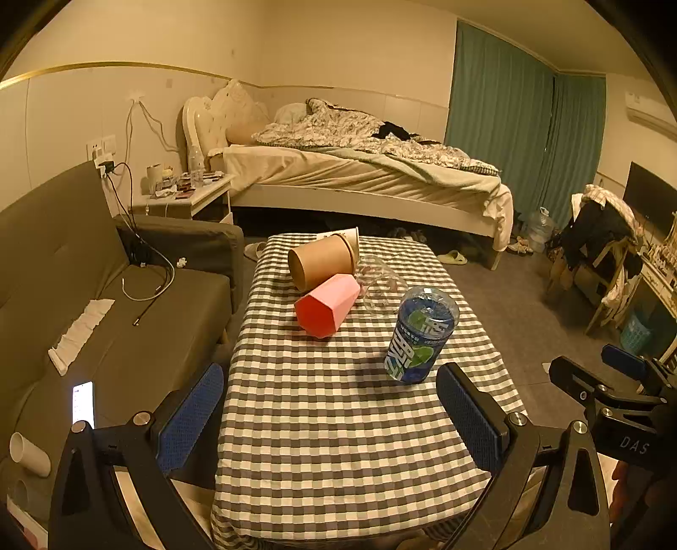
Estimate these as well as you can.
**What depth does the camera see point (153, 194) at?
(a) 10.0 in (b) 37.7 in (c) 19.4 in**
(b) 37.7 in

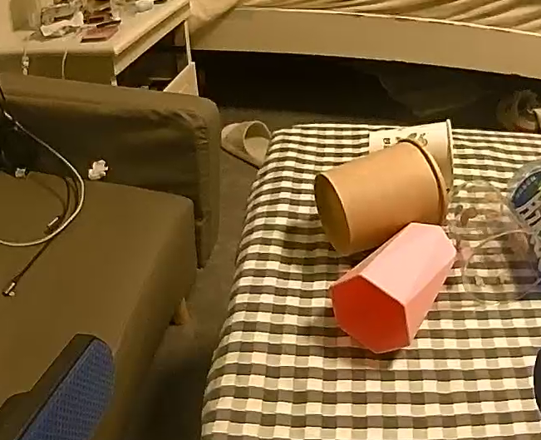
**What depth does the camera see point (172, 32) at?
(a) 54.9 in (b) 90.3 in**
(a) 54.9 in

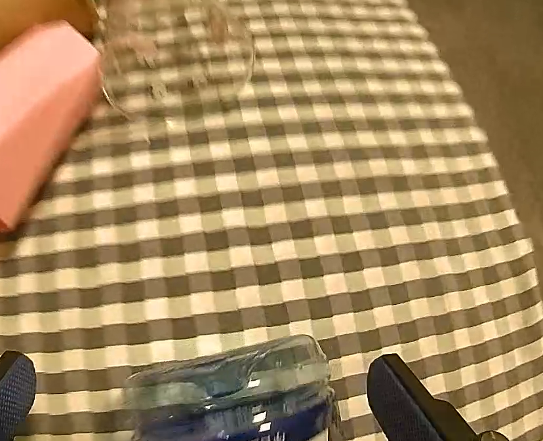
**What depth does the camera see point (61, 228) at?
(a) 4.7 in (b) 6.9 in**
(b) 6.9 in

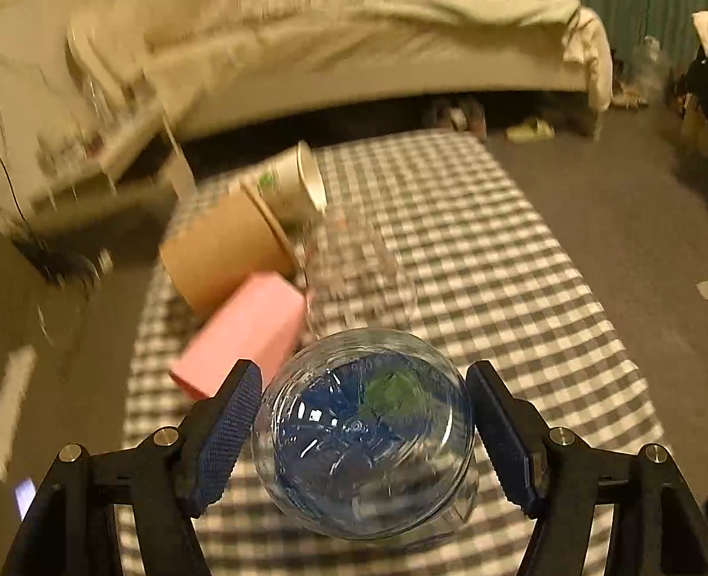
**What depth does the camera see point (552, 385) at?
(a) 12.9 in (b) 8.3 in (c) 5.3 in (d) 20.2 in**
(b) 8.3 in

